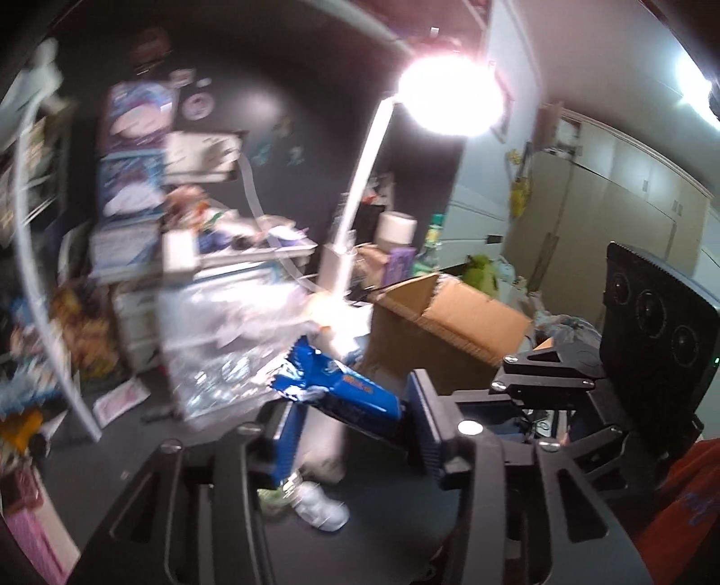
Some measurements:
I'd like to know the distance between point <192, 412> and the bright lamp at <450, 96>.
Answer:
approximately 22.5 in
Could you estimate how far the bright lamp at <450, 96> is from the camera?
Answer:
approximately 12.8 in
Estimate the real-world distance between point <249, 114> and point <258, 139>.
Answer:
approximately 2.3 in
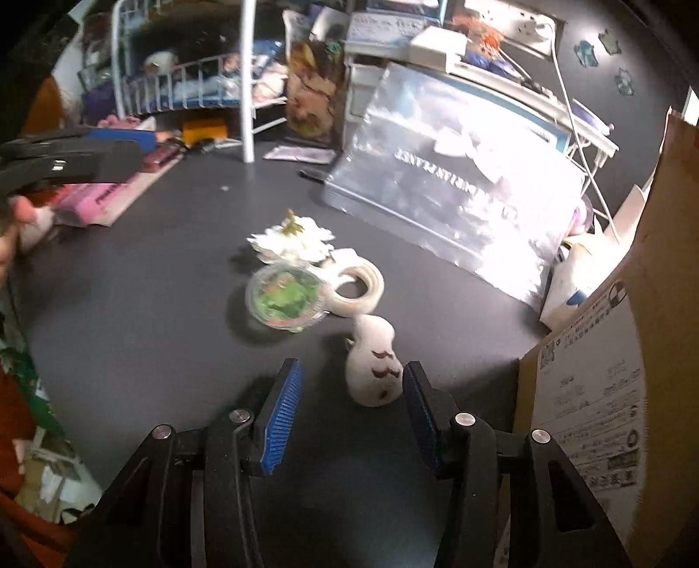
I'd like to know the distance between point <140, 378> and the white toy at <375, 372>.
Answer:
approximately 5.5 in
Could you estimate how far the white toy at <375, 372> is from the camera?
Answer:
approximately 4.9 in
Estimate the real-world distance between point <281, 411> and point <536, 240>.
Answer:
approximately 9.9 in
